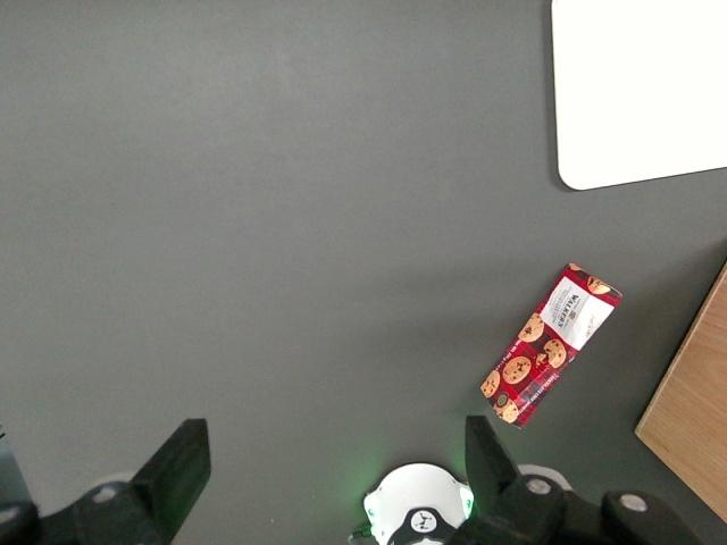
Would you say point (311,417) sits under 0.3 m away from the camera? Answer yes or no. no
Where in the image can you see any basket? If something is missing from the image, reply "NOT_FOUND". NOT_FOUND
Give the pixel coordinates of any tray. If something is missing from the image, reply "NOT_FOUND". (636,91)
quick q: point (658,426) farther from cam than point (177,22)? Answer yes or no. yes
